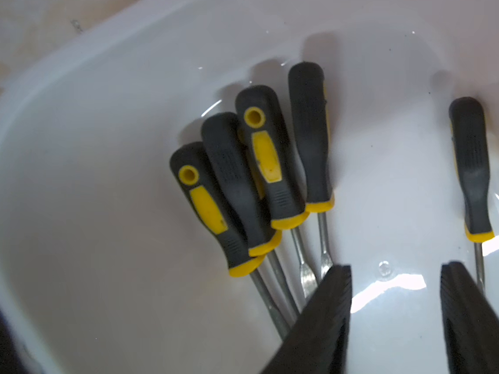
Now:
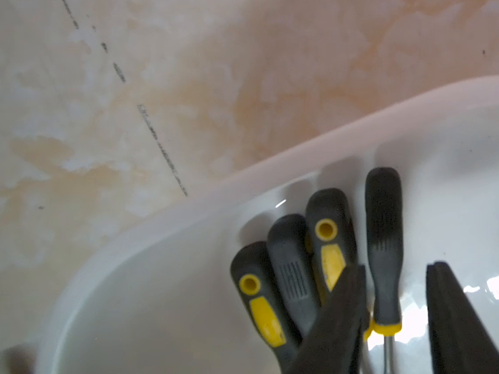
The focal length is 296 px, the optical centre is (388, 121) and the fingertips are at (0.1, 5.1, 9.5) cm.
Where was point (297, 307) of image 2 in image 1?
[233, 190]
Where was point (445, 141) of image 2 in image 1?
[365, 40]
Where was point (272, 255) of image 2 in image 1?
[207, 144]
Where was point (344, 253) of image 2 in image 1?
[274, 141]
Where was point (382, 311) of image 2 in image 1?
[312, 189]
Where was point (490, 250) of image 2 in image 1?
[412, 139]
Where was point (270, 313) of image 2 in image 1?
[210, 200]
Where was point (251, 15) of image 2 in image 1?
out of view
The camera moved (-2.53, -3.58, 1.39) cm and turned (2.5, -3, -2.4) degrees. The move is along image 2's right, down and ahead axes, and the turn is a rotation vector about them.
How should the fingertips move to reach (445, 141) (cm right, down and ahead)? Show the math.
Match in image 1: (365, 40)
Lens distortion: small, but non-square pixels can throw off triangulation
Estimated depth ≈ 12.4 cm
Right of the camera = (x - centre x) × depth / focal length = (445 - 388) × 12.4 / 296 = 2.4 cm
Down from the camera = (y - centre y) × depth / focal length = (141 - 121) × 12.4 / 296 = 0.8 cm
From the fingertips = (right, down, depth) - fingertips = (2.4, 0.8, 12.4) - (0.1, 5.1, 9.5) = (2.3, -4.3, 2.9) cm
Between the fingers? no
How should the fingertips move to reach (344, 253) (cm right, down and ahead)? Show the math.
Match in image 1: (274, 141)
Lens distortion: small
Corrected for the turn = (274, 141) rotated by (-2.5, 3, 2.4) degrees = (290, 149)
Shift in y = 149 - 253 = -104 px
Pixels from centre = 149 - 121 = 28 px
Depth = (focal length × move down - pixels from centre × move ahead) / shift = (296 × (-3.58) - 28 × 1.39) / (-104) = (-1059.68 - 38.92) / (-104) = -1098.6 / (-104) = 10.6 cm
Right of the camera ≈ -1.6 cm
Down from the camera ≈ 4.4 cm
From the fingertips = (right, down, depth) - fingertips = (-1.6, 4.4, 10.6) - (0.1, 5.1, 9.5) = (-1.7, -0.7, 1.1) cm
Between the fingers? maybe
